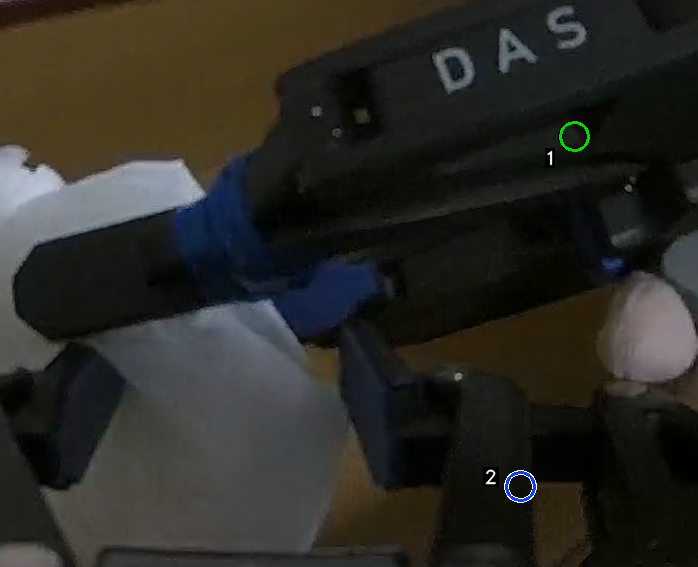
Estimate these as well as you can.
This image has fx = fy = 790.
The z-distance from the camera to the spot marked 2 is 79 millimeters.
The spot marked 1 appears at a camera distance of 96 millimeters.
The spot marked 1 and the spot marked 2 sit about 44 millimeters from each other.
